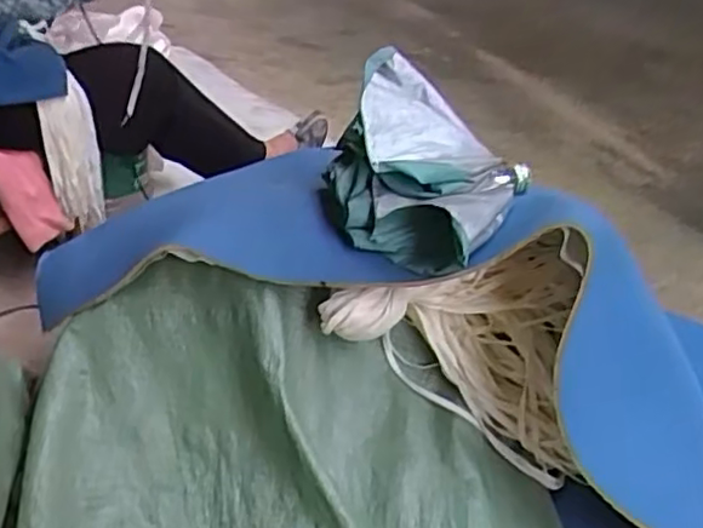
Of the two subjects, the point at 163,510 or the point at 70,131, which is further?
the point at 70,131

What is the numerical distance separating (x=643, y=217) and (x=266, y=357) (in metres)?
1.16

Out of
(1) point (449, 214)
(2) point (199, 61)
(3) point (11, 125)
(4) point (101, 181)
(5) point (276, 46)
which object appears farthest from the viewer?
(5) point (276, 46)

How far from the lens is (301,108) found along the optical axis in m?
2.18

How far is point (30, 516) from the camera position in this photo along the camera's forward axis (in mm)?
776

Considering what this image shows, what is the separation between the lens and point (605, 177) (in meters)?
1.92

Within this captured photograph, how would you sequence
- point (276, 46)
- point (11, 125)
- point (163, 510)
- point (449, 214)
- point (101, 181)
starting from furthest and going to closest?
point (276, 46) → point (101, 181) → point (11, 125) → point (163, 510) → point (449, 214)

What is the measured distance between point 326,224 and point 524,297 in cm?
24.7

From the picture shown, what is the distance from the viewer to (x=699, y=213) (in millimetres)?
1762

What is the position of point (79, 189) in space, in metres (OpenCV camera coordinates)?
(-0.446, -0.122, 1.233)

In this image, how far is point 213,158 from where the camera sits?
4.512 feet

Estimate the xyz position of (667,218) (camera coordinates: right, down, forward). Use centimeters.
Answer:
(72.3, -10.4, 172.4)

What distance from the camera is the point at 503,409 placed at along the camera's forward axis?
3.005 ft

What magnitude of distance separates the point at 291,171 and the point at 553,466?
1.723 ft

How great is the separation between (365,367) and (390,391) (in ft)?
0.14

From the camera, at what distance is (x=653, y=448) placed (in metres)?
1.07

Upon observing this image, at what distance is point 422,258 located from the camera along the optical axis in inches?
32.60

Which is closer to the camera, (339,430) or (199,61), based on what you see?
(339,430)

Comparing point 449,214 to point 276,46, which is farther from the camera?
point 276,46

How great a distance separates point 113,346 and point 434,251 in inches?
16.00

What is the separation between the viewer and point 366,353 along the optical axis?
939mm

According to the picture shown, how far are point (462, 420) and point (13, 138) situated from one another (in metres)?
0.77

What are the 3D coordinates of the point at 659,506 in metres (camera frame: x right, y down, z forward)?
(0.436, 0.343, 1.062)
